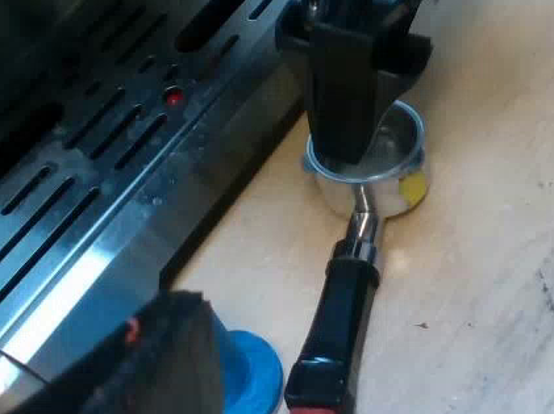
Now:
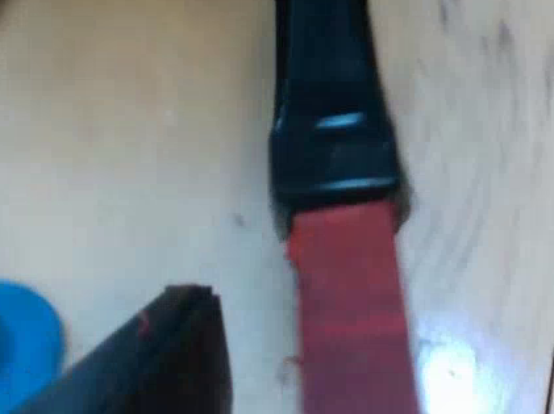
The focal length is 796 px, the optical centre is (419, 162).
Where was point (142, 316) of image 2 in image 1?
on the gripper
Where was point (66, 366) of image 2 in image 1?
[276, 408]
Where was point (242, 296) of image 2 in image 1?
[413, 385]
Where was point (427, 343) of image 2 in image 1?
out of view
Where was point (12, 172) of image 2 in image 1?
[269, 255]
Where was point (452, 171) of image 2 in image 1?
out of view
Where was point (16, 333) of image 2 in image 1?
[249, 373]
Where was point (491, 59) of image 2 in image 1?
out of view
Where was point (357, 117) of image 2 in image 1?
moved
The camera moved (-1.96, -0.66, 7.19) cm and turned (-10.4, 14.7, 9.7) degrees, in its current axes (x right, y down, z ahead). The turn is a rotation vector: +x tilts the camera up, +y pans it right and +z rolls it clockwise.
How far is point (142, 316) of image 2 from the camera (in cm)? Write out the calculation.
In image 1: it moves with the camera, so can't triangulate
Estimated depth ≈ 10.5 cm
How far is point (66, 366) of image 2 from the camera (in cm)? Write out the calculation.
In image 1: (276, 408)
Lens distortion: small
Corrected for the turn = (276, 408) rotated by (10.4, -14.7, -9.7) degrees = (96, 307)
Parallax in y = 307 − 366 = -59 px
Pixels from centre = 307 − 162 = 145 px
Depth = (focal length × move down − pixels from centre × move ahead) / parallax = (796 × (-0.66) − 145 × 7.19) / (-59) = (-525.36 − 1042.55) / (-59) = -1567.91 / (-59) = 26.6 cm
